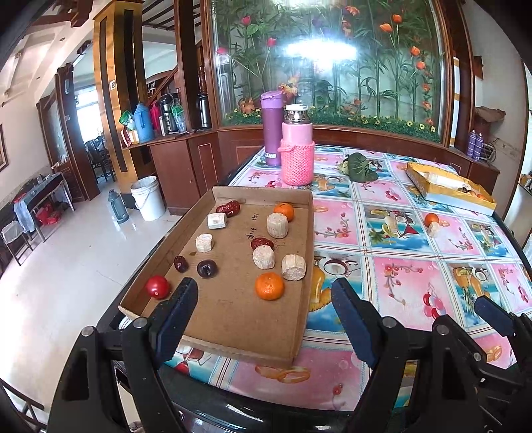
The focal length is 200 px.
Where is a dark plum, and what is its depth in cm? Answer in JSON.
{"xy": [207, 268], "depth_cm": 25.5}
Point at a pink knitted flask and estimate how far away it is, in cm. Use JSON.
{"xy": [296, 150], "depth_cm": 41.7}
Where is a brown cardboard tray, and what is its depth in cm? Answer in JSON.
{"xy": [232, 320], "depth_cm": 21.2}
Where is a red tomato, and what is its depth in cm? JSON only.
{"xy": [157, 286], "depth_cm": 22.5}
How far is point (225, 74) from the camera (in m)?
1.23
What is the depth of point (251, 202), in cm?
41.1
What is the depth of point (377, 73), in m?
0.98
